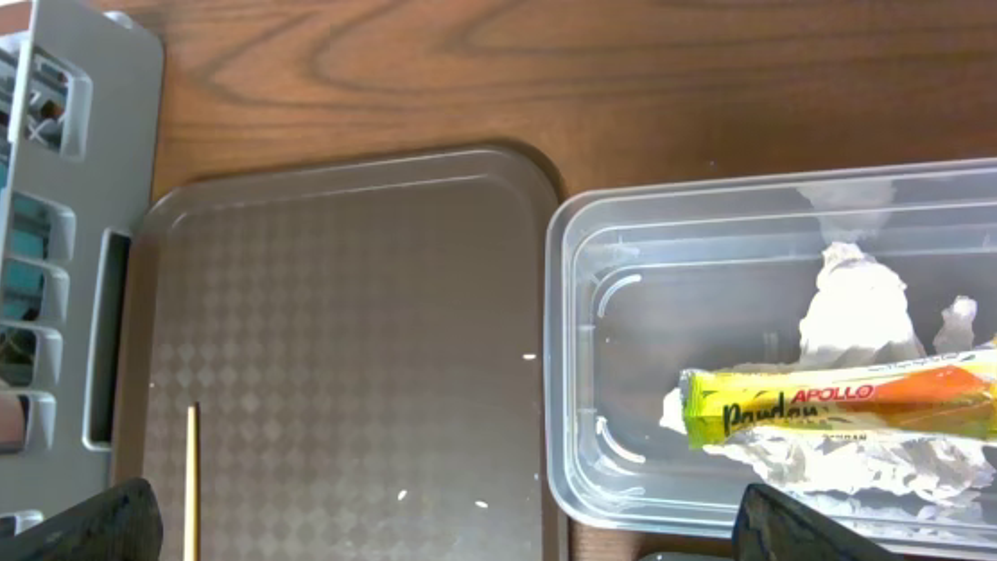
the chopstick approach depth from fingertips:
21 cm.
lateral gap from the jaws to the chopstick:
Left: 16 cm.
